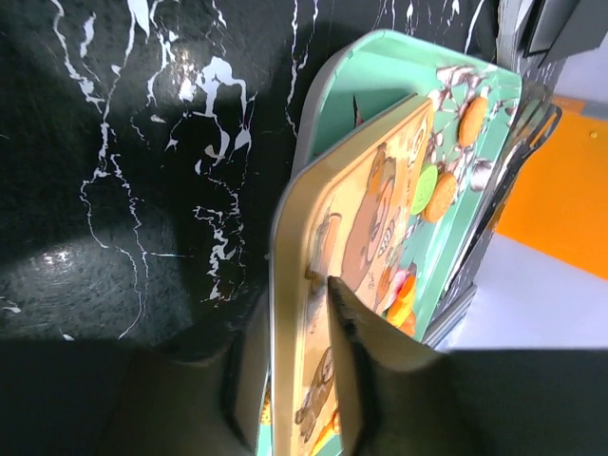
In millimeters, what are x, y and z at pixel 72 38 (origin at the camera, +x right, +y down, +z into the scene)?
(-66, -55, 104)

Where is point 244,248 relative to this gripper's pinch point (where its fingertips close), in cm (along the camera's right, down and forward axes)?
(-3.0, -1.0, 4.6)

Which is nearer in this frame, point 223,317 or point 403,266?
point 223,317

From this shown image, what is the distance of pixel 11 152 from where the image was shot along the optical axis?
10.5cm

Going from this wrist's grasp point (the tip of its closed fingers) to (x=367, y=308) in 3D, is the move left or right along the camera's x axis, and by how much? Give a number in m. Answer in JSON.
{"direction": "right", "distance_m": 0.019}

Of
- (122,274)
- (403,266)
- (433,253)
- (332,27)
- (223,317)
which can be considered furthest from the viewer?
(433,253)

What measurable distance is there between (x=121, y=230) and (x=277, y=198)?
0.082m

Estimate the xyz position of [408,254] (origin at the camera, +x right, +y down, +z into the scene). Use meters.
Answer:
(0.100, 0.022, 0.362)

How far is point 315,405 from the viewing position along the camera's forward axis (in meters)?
0.189

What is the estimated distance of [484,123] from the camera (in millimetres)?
368

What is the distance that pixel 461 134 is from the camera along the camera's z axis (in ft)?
1.050

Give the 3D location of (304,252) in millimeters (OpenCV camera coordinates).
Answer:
(0, 7, 119)

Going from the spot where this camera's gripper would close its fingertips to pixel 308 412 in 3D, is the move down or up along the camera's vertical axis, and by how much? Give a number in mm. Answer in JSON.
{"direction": "down", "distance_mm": 69}

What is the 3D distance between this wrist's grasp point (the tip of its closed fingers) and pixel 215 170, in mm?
60

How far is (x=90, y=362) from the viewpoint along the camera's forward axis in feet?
0.109

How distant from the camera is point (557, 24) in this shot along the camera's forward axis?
0.318 meters

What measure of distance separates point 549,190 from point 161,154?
66.0 cm

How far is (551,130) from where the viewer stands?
44.6cm

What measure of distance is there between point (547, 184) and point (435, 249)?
32.2 centimetres

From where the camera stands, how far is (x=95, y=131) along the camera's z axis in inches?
4.68

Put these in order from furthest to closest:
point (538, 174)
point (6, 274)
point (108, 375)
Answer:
point (538, 174) > point (6, 274) > point (108, 375)

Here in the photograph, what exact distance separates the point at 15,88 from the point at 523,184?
0.702 meters

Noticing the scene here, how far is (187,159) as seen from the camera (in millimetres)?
148

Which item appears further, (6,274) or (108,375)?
(6,274)

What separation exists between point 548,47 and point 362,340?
0.380m

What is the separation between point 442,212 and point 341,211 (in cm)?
24.9
